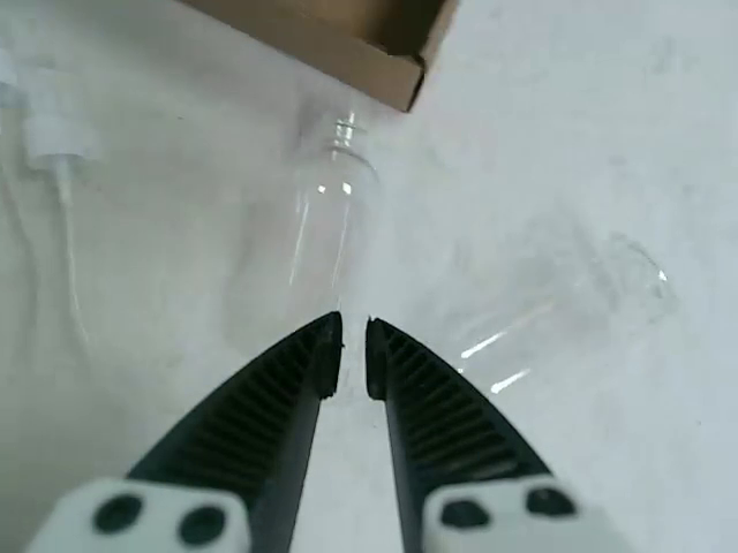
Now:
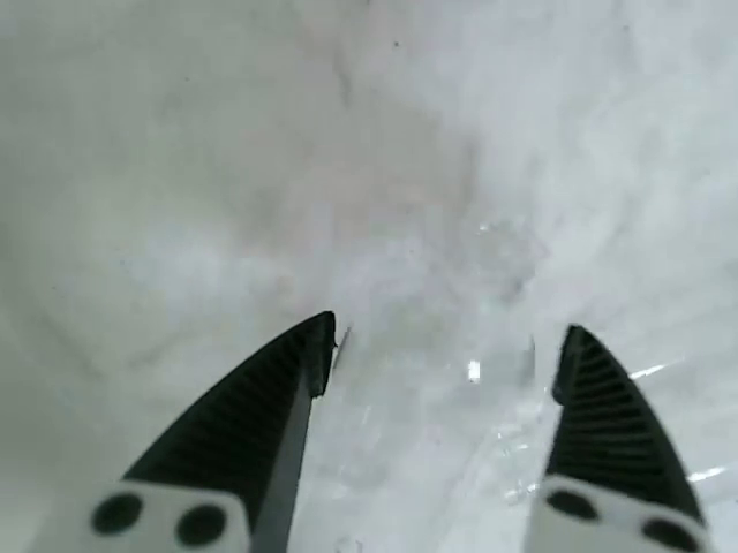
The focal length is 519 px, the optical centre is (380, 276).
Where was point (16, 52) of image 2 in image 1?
[103, 180]
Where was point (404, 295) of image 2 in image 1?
[336, 309]
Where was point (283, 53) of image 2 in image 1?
[258, 174]
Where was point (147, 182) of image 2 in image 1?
[174, 249]
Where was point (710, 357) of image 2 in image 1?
[535, 335]
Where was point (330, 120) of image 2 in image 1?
[285, 207]
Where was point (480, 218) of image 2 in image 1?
[377, 256]
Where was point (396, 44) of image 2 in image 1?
[319, 167]
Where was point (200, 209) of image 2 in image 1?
[206, 263]
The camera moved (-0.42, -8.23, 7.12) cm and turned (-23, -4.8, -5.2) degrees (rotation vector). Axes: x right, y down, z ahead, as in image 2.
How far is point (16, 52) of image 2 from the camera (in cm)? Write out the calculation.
In image 1: (103, 180)
Lens distortion: small
With the camera's turn undone = (103, 180) rotated by (23, 4.8, 5.2) degrees = (133, -85)
Disparity in y = -85 - 52 = -137 px
Pixels from centre = -85 - 276 = -361 px
Depth = (focal length · move down - pixels from centre · move ahead) / disparity = (519 · (-8.23) - (-361) · 7.12) / (-137) = (-4271.37 - (-2570.32)) / (-137) = -1701.05 / (-137) = 12.4 cm
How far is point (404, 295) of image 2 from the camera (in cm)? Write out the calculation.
In image 1: (336, 309)
Lens distortion: small
With the camera's turn undone = (336, 309) rotated by (23, 4.8, 5.2) degrees = (386, 92)
Disparity in y = 92 - 295 = -203 px
Pixels from centre = 92 - 276 = -184 px
Depth = (focal length · move down - pixels from centre · move ahead) / disparity = (519 · (-8.23) - (-184) · 7.12) / (-203) = (-4271.37 - (-1310.08)) / (-203) = -2961.29 / (-203) = 14.6 cm
